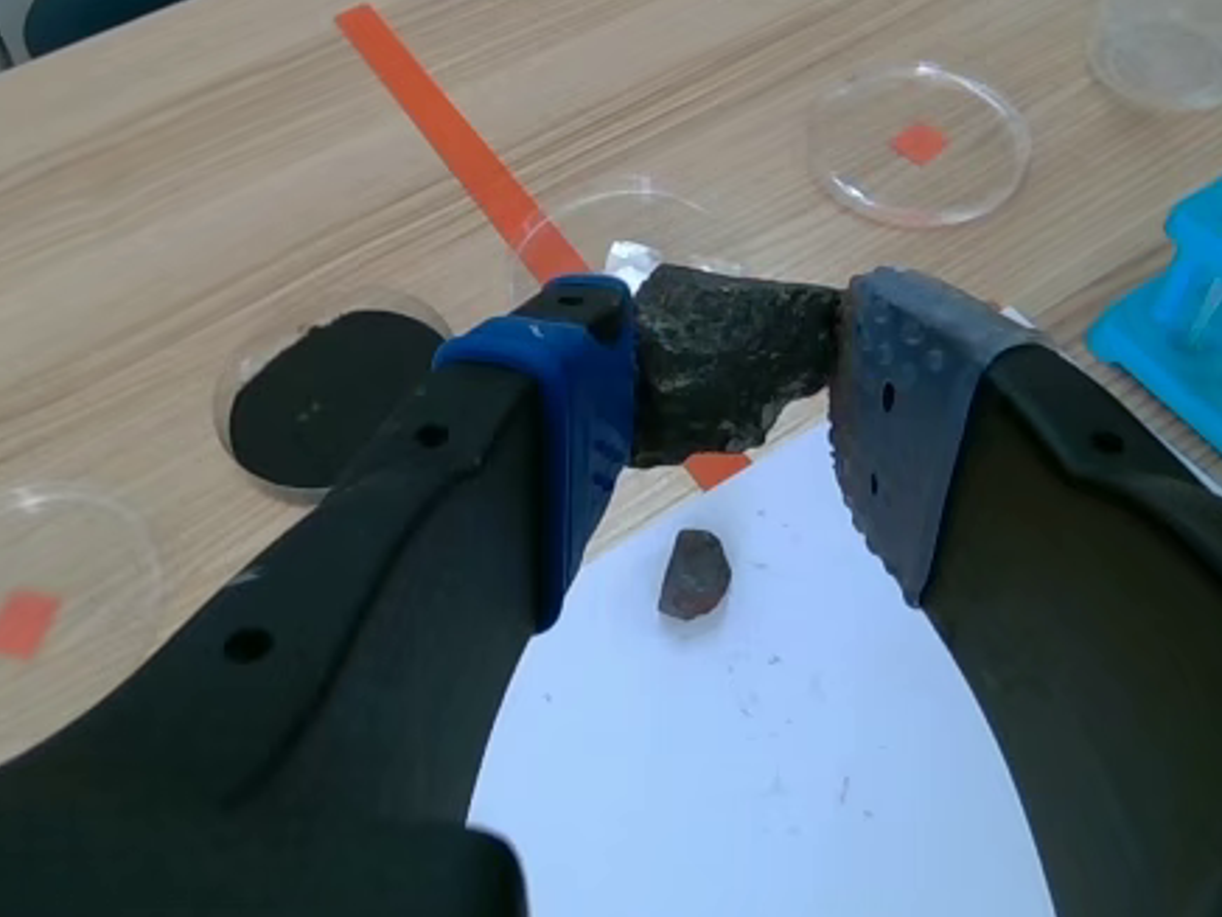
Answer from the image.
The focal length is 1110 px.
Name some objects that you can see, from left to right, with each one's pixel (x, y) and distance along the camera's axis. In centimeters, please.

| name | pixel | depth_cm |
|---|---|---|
| clear petri dish | [295, 402] | 39.7 |
| orange tape strip | [489, 183] | 46.4 |
| clear petri dish | [629, 228] | 44.3 |
| small brown stone | [699, 570] | 32.9 |
| clear petri dish | [926, 144] | 46.2 |

